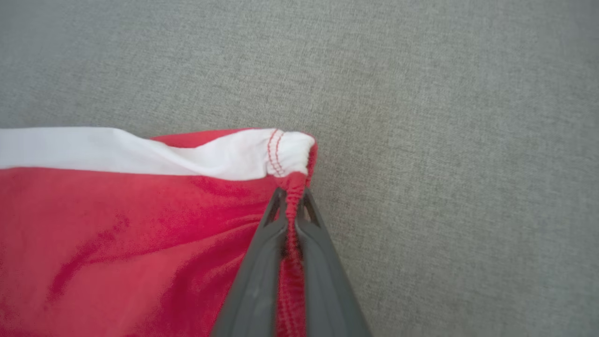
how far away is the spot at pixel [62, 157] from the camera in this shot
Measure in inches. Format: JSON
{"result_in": 4.7}

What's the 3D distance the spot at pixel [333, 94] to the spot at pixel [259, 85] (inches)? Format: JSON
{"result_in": 1.7}

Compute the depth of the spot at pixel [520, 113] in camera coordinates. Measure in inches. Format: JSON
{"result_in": 4.4}

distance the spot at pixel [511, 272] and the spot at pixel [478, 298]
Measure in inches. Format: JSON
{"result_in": 0.7}

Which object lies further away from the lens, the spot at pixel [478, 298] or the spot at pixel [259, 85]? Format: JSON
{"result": "spot at pixel [259, 85]"}

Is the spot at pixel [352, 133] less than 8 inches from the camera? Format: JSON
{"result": true}

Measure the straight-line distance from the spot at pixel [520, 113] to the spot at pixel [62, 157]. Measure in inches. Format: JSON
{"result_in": 9.5}

